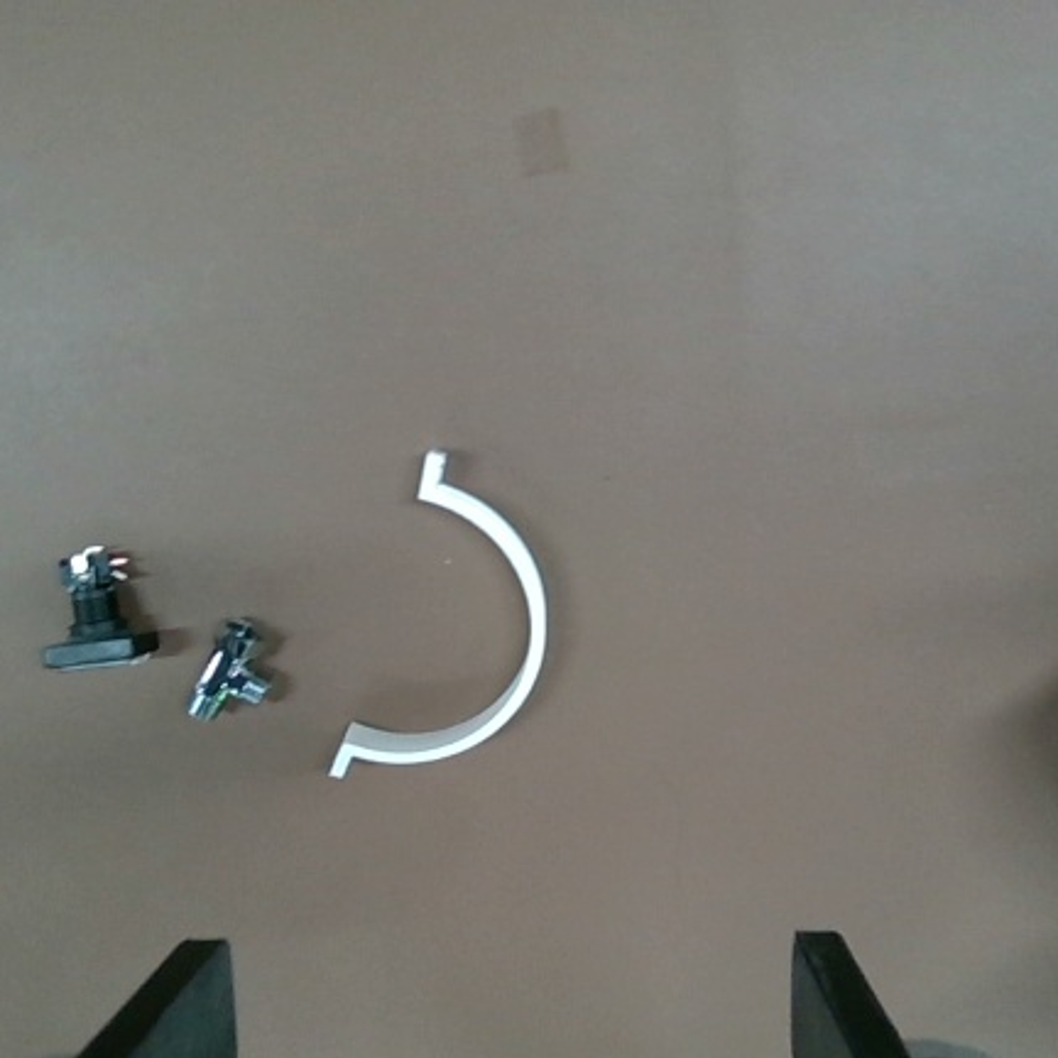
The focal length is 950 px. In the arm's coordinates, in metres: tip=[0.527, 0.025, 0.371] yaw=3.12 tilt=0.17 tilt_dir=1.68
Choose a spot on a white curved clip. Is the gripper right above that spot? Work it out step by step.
White curved clip: at (371, 745)
Spot straight below the gripper: (542, 536)
Gap right in the picture ≈ -0.101 m
Gap up in the picture ≈ -0.114 m
Picture right, in the arm's axes = (cos(yaw), sin(yaw)) = (cos(3.12), sin(3.12)) = (-1.000, 0.022)
Picture up, in the arm's axes = (-sin(yaw), cos(yaw)) = (-0.022, -1.000)
Move = gap right × picture right + gap up × picture up = -0.101 × (-1.000, 0.022) + (-0.114) × (-0.022, -1.000) = (0.104, 0.112) m
New position = tip + move = (0.527, 0.025) + (0.104, 0.112) = (0.631, 0.137) m
Distance to move = √(0.104² + 0.112²) = 0.153 m
Lined up (within 0.02 m)? 0.153 ≥ 0.02, so no
